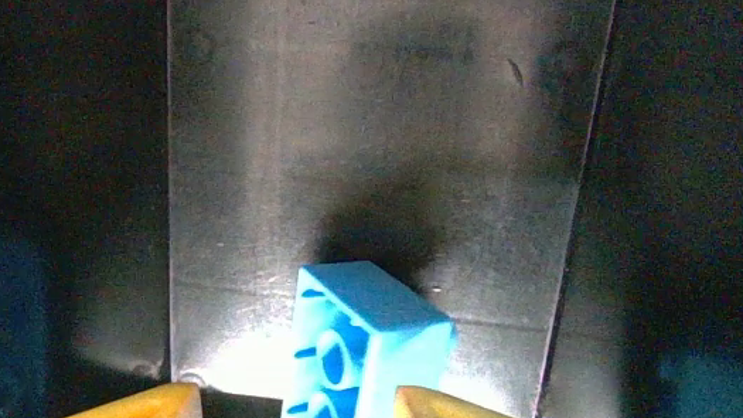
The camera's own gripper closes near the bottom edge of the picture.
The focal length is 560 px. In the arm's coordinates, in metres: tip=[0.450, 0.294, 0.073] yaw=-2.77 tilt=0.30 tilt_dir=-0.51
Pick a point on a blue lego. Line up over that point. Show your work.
Blue lego: at (355, 356)
Going straight down, the gripper lands at: (321, 338)
Offset right in the image ~ 0.007 m
Offset up in the image ~ -0.001 m
Image right, in the arm's axes = (cos(yaw), sin(yaw)) = (cos(-2.77), sin(-2.77)) = (-0.932, -0.363)
Image up, in the arm's axes = (-sin(yaw), cos(yaw)) = (0.363, -0.932)
Move = offset right * image right + offset up * image up = 0.007 * (-0.932, -0.363) + (-0.001) * (0.363, -0.932) = (-0.007, -0.002) m
New position = tip + move = (0.450, 0.294) + (-0.007, -0.002) = (0.443, 0.292) m
Length of the move = sqrt((-0.007)**2 + (-0.002)**2) = 0.007 m
Lined up before moving (within 0.02 m)? 0.007 < 0.02, so yes
